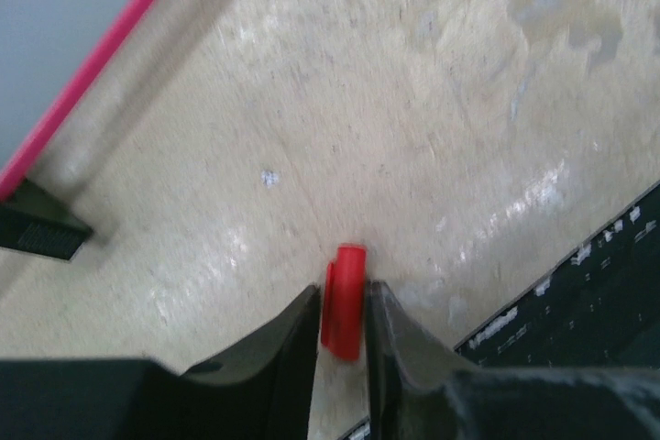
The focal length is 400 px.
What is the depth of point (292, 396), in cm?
8.8
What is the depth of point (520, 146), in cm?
15.2
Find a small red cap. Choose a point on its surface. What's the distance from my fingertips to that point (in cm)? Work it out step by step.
Where the fingertips would meet: pixel (347, 288), depth ≈ 14.8 cm
Small red cap: pixel (345, 275), depth ≈ 14.4 cm
Ahead = object depth - fingertip depth = 14.4 - 14.8 = -0.4 cm
Right of the fingertips ≈ -0.1 cm
Down from the fingertips ≈ -0.5 cm
Distance = sqrt(ahead^2 + right^2 + down^2) = sqrt((-0.4)^2 + (-0.1)^2 + (-0.5)^2) = 0.6 cm
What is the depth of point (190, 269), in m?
0.148
